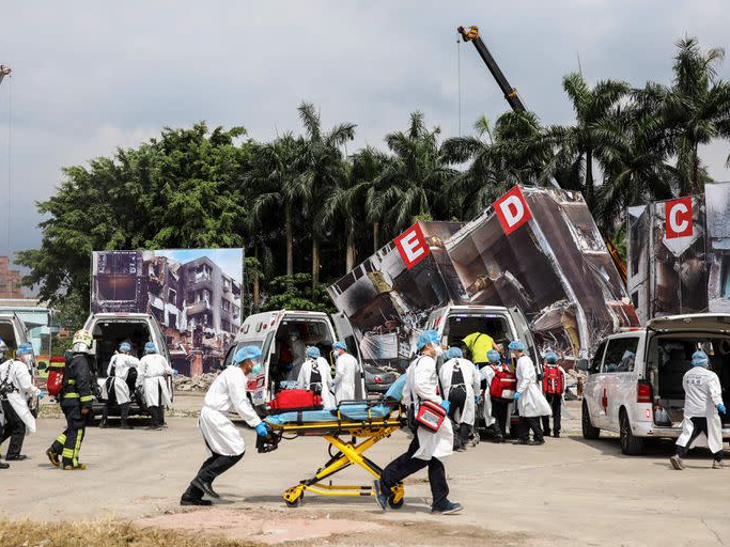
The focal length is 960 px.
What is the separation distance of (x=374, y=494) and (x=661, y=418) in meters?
6.42

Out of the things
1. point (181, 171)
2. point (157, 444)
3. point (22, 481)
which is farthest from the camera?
point (181, 171)

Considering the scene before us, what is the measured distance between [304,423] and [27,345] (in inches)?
264

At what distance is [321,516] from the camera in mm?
8689

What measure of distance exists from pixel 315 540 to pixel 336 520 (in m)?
1.00

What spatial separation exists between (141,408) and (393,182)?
99.4ft

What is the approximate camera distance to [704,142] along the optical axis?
4052 centimetres

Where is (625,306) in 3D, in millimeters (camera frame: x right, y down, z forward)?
(9709, 1214, 35935)

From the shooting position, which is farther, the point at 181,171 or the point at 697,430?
the point at 181,171

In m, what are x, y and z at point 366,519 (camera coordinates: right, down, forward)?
(0.01, 2.19, 8.55)

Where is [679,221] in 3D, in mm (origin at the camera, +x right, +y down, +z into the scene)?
(11862, -1958, 36474)

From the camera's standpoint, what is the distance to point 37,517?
851cm

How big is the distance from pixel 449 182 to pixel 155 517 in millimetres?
39672

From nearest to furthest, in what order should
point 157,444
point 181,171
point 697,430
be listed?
point 697,430 < point 157,444 < point 181,171

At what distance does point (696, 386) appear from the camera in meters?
13.0

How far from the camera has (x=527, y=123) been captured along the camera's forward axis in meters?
45.1

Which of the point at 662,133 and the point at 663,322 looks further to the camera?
the point at 662,133

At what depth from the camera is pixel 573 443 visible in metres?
16.4

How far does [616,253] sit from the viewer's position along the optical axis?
42303 mm

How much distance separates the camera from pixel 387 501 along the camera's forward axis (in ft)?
30.3

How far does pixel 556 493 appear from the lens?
10430 mm

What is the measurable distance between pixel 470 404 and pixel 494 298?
23.1 meters

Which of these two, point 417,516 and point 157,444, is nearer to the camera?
point 417,516
